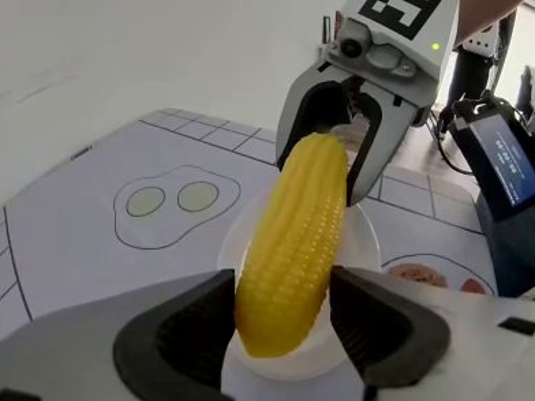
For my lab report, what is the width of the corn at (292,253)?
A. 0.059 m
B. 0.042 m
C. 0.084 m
B

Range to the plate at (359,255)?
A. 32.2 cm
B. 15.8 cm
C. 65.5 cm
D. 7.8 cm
B

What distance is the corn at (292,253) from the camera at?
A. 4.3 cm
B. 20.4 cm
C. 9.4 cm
C

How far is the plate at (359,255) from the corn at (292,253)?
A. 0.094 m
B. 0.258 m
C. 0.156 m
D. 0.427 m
A

